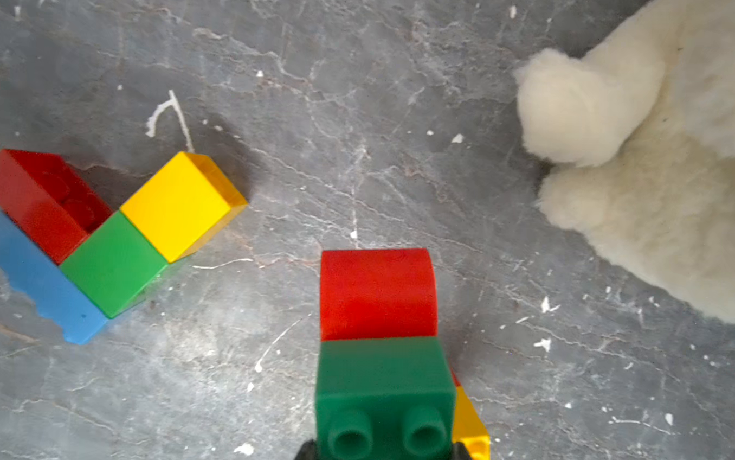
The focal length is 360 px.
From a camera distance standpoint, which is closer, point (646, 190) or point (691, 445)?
point (646, 190)

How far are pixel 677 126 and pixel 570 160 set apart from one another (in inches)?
1.74

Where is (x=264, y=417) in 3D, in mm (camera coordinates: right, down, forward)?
(-62, 107, 221)

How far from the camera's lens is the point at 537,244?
0.704 feet

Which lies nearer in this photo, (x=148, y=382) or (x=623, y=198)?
(x=623, y=198)

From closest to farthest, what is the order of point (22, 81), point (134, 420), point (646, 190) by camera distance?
point (646, 190) → point (22, 81) → point (134, 420)

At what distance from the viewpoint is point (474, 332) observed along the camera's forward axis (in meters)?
0.220

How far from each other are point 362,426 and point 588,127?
0.148 m

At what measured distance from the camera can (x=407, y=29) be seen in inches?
7.80

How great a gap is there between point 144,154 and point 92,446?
163 millimetres

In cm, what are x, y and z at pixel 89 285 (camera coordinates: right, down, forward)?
(-12.9, 2.4, 17.7)

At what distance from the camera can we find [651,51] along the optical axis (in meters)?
0.160

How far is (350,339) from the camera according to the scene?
0.309 feet

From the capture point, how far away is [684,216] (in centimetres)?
15.1

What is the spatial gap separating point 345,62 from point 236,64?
55 mm

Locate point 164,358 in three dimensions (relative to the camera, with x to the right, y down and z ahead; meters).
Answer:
(-0.116, 0.070, 0.214)

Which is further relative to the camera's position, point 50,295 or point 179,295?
point 179,295

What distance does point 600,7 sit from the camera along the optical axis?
7.90 inches

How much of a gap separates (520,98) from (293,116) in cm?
11.5

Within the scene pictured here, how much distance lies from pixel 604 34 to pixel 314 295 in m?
0.215

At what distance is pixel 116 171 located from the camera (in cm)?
20.2

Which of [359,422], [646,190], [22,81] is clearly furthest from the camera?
[22,81]

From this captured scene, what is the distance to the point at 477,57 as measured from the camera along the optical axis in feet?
0.660
